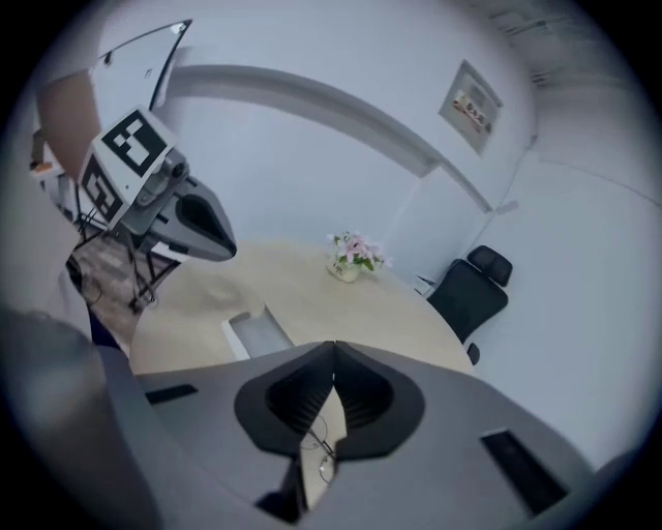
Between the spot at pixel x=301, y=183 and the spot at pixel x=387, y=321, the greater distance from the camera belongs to the spot at pixel x=301, y=183.
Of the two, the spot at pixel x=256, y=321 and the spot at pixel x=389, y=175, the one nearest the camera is the spot at pixel x=256, y=321.
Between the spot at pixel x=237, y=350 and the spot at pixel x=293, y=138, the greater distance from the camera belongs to the spot at pixel x=293, y=138.
